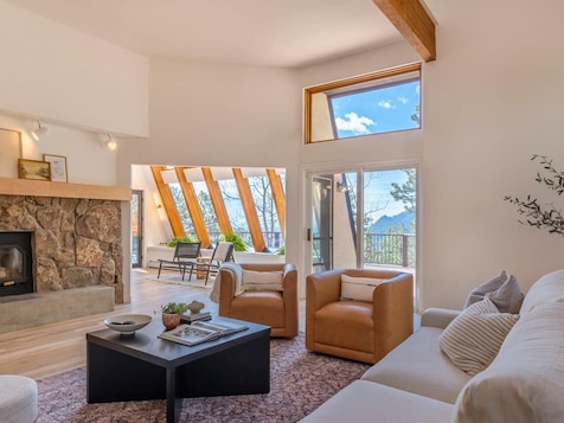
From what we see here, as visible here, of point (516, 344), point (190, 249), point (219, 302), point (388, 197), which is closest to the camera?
point (516, 344)

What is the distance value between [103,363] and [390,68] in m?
4.68

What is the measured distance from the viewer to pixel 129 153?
18.4ft

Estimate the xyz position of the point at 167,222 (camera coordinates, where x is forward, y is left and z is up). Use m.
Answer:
(10.48, 3.17, -0.30)

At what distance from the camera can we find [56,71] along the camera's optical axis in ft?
15.1

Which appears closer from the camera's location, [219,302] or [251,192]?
[219,302]

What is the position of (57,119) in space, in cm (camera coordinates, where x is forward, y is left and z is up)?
(462, 274, 112)

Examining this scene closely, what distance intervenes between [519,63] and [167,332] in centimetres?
420

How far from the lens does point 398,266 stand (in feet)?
16.8

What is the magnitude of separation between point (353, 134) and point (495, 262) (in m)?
2.46

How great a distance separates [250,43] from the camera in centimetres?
504

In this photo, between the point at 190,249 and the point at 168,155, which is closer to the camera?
the point at 168,155

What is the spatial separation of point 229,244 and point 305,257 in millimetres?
2754

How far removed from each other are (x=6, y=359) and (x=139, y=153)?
3242 millimetres

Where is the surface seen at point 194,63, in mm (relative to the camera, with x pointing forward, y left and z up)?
(5721, 1299, 2191)

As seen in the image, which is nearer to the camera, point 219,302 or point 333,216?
point 219,302

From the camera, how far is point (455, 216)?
170 inches

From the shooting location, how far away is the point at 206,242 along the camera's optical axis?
10.1m

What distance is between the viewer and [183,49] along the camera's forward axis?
5.28m

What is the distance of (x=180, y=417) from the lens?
7.43 feet

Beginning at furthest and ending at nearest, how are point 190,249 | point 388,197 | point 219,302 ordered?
point 190,249 → point 388,197 → point 219,302

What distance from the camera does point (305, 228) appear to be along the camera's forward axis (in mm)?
5744

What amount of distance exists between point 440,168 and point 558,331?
3.69 m
